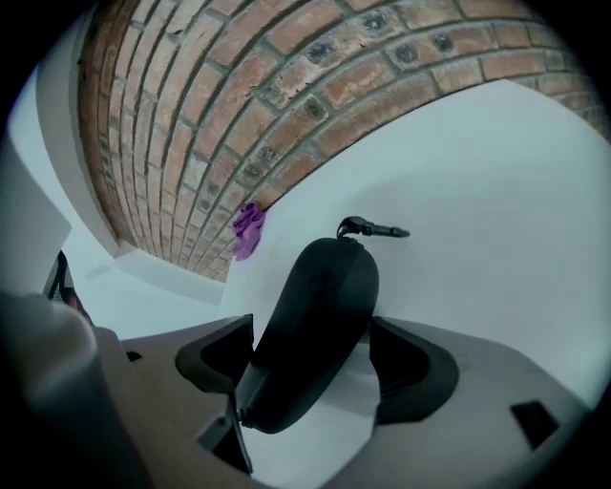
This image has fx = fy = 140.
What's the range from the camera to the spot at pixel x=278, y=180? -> 30.0 cm
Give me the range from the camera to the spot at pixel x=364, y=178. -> 18.2 cm
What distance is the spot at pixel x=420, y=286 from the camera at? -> 9.4 cm
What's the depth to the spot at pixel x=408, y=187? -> 13.1 cm
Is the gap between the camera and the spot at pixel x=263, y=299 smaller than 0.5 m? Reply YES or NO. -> YES
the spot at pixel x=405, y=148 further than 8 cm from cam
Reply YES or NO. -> YES
